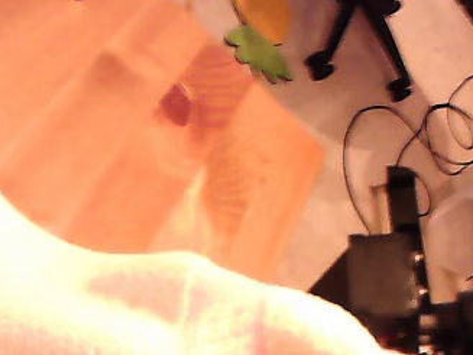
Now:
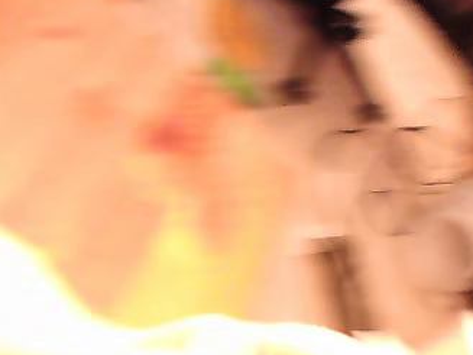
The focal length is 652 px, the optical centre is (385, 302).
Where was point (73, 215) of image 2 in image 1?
[66, 188]
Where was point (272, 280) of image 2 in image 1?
[278, 261]
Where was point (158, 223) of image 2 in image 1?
[158, 199]
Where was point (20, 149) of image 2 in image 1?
[11, 117]
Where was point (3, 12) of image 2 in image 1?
out of view
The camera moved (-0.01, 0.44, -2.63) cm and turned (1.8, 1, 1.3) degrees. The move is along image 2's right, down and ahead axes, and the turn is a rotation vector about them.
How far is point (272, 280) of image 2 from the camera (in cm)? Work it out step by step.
Same point in image 1: (278, 261)
Lens distortion: small
Without the rotation = (278, 261) rotated by (-1.8, -1, -1.3) degrees = (266, 284)
Disparity in x = 266 − 272 = -6 px, too small to triangulate
Depth by eye ≈ 52.4 cm
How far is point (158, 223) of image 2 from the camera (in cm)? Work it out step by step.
Same point in image 1: (158, 199)
Lens distortion: small
Without the rotation = (158, 199) rotated by (-1.8, -1, -1.3) degrees = (144, 225)
Disparity in x = 144 − 158 = -14 px
Pixels from centre = 144 − 385 = -241 px
Depth = (focal length × move right − pixels from centre × move ahead) / disparity = (652 × (-0.01) − (-241) × (-2.63)) / (-14) = (-6.52 − 633.83) / (-14) = -640.35 / (-14) = 45.7 cm
